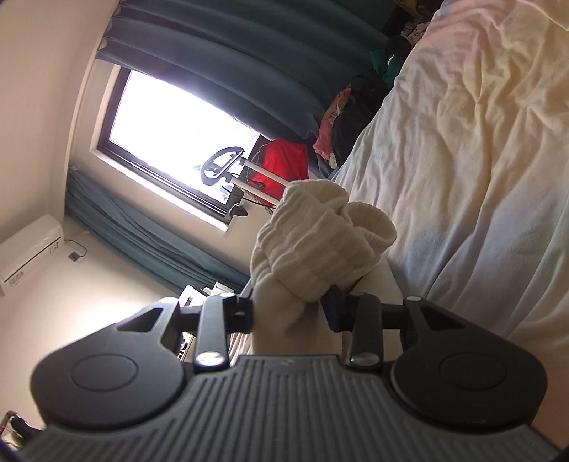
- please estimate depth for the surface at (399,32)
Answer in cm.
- 115 cm
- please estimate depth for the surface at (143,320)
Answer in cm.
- 7 cm
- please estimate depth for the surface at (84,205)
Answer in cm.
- 195 cm
